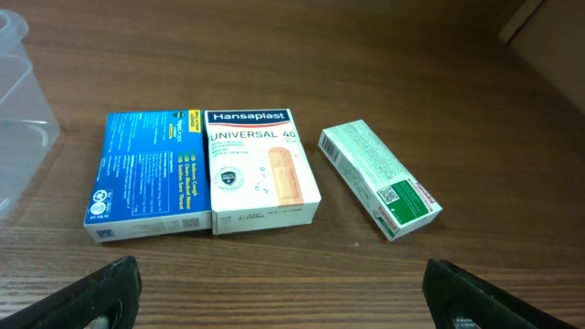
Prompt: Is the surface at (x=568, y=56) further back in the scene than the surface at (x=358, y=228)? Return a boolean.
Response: true

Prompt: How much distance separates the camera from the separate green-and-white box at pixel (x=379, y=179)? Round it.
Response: 26 cm

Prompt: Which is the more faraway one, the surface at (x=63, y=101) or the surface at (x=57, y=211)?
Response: the surface at (x=63, y=101)

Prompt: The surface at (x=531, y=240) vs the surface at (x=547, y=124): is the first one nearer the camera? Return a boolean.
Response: true

